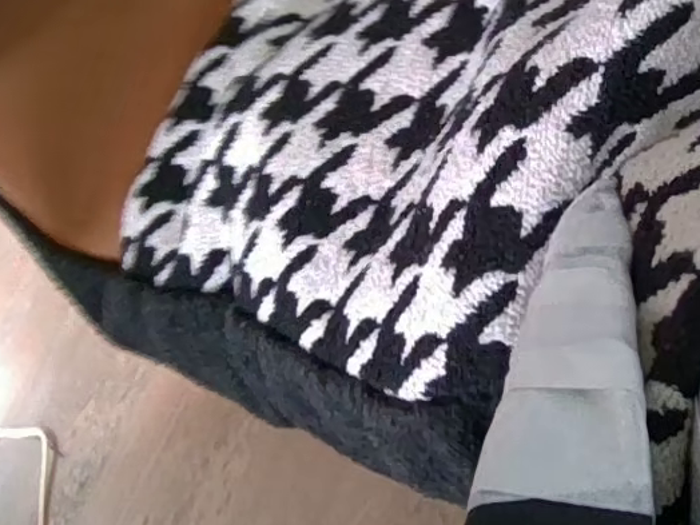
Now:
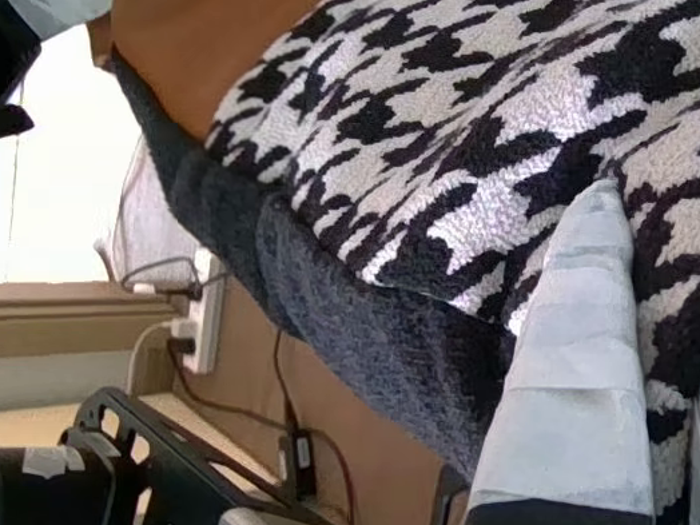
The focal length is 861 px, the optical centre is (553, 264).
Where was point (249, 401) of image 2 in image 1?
out of view
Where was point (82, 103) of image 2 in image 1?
out of view
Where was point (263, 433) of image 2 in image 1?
out of view
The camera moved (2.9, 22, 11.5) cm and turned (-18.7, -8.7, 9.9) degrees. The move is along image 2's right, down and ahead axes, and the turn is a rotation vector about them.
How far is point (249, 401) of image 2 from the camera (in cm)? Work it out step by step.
Same point in image 1: out of view, so can't triangulate
Estimated depth ≈ 155.2 cm
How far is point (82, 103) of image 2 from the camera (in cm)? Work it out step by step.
Same point in image 1: out of view, so can't triangulate
Estimated depth ≈ 222.9 cm
